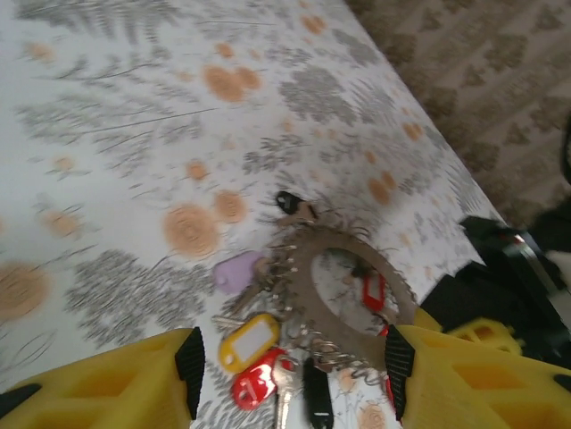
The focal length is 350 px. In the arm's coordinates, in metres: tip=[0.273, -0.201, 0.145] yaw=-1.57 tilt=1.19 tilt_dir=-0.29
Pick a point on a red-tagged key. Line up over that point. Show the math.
Red-tagged key: at (252, 386)
Going straight down, the gripper lands at: (148, 405)
Offset right in the picture ≈ 0.061 m
Offset up in the picture ≈ 0.015 m
Picture right, in the arm's axes = (cos(yaw), sin(yaw)) = (cos(-1.57), sin(-1.57)) = (0.001, -1.000)
Picture up, in the arm's axes = (-sin(yaw), cos(yaw)) = (1.000, 0.001)
Move = offset right · picture right + offset up · picture up = 0.061 · (0.001, -1.000) + 0.015 · (1.000, 0.001) = (0.015, -0.061) m
New position = tip + move = (0.273, -0.201) + (0.015, -0.061) = (0.288, -0.262) m
Length of the move = √(0.015² + (-0.061)²) = 0.063 m
Lined up already (within 0.02 m)? 0.063 ≥ 0.02, so no
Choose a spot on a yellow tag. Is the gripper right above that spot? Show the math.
Yellow tag: at (248, 343)
Going straight down, the gripper lands at: (148, 405)
Offset right in the picture ≈ 0.056 m
Offset up in the picture ≈ 0.041 m
Picture right, in the arm's axes = (cos(yaw), sin(yaw)) = (cos(-1.57), sin(-1.57)) = (0.001, -1.000)
Picture up, in the arm's axes = (-sin(yaw), cos(yaw)) = (1.000, 0.001)
Move = offset right · picture right + offset up · picture up = 0.056 · (0.001, -1.000) + 0.041 · (1.000, 0.001) = (0.041, -0.056) m
New position = tip + move = (0.273, -0.201) + (0.041, -0.056) = (0.314, -0.257) m
Length of the move = √(0.041² + (-0.056)²) = 0.069 m
Lined up (within 0.02 m)? 0.069 ≥ 0.02, so no
